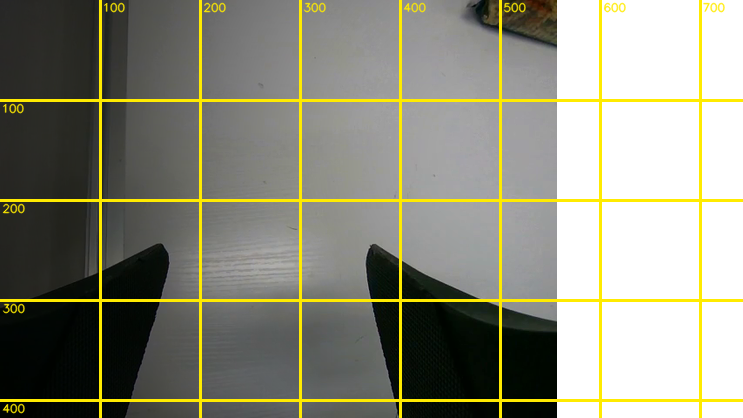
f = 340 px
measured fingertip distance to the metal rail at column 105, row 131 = 308 millimetres
